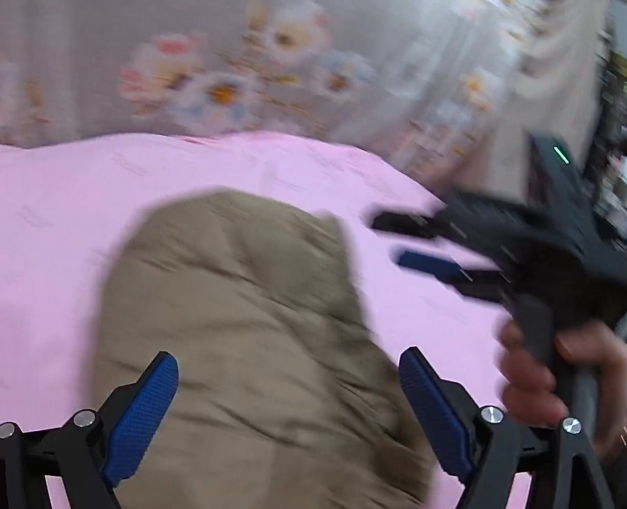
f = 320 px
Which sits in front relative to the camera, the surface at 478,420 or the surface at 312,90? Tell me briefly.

Pretty sure it's the surface at 478,420.

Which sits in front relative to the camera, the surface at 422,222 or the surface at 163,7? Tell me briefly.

Pretty sure it's the surface at 422,222.

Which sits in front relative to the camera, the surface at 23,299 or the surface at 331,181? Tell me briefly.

Pretty sure it's the surface at 23,299.

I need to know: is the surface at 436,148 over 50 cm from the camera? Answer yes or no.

yes

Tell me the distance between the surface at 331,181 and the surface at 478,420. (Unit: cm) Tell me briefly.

approx 75.7 cm

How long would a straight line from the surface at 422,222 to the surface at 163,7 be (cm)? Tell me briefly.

Close to 65.2 cm.

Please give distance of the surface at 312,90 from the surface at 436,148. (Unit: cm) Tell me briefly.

Just about 47.2 cm.

